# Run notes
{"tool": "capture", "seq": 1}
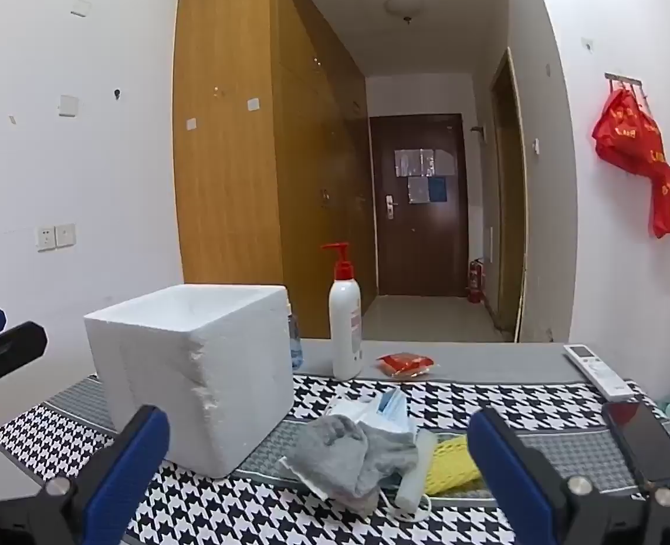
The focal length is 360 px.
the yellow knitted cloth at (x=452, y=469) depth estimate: 11.1 inches
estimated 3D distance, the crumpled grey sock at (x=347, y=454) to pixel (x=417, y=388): 8.9 inches
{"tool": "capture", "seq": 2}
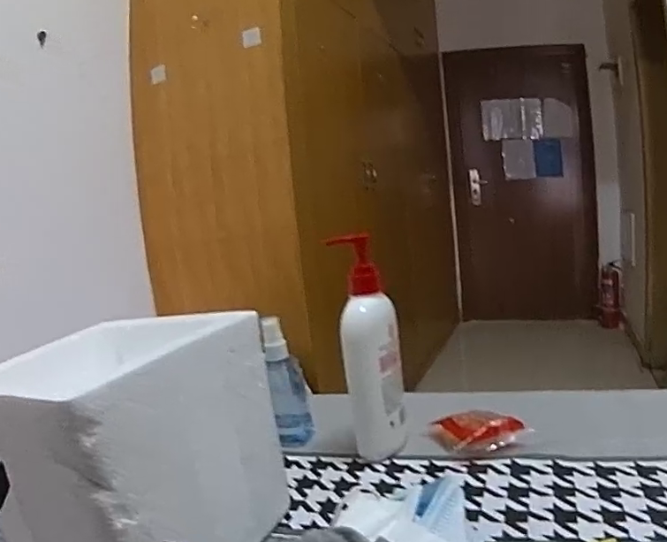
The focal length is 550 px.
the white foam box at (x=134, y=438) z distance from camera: 10.6 inches
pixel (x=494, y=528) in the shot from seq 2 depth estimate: 13.2 inches
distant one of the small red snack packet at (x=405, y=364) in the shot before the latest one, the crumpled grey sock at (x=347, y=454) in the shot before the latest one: the small red snack packet
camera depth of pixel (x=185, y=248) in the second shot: 69.6 inches
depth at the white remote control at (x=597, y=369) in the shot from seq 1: 16.8 inches
